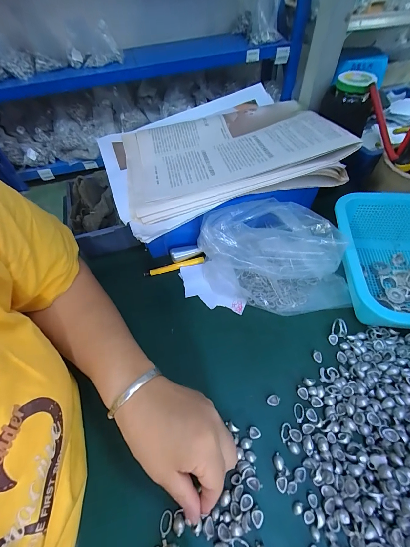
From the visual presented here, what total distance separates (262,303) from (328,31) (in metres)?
0.349

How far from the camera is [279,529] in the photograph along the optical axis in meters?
0.216

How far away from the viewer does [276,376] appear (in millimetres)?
287

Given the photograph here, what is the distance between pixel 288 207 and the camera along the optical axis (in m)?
0.335

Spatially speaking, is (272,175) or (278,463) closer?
(278,463)

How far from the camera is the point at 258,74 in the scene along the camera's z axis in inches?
62.91

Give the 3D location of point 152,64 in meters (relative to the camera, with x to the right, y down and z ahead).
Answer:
(-0.319, -1.266, 1.537)

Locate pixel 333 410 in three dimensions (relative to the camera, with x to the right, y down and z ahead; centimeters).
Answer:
(13.2, 14.0, 25.9)

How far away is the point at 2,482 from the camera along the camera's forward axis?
0.150 metres

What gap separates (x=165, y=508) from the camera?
224 millimetres

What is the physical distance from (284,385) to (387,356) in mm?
114

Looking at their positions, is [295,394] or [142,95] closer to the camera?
[295,394]

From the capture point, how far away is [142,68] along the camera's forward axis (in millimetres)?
1570

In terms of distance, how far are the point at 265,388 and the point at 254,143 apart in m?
0.311

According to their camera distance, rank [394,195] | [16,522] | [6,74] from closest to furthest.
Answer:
[16,522], [394,195], [6,74]

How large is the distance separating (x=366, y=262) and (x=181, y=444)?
0.332m

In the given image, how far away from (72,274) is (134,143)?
244 millimetres

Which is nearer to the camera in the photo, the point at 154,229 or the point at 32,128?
the point at 154,229

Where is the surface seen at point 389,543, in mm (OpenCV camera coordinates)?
(143, 210, 197)

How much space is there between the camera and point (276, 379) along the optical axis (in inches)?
11.19

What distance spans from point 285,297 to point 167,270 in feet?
0.558

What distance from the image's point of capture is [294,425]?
0.839 ft

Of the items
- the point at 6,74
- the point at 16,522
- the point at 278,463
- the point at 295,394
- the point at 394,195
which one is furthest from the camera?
the point at 6,74
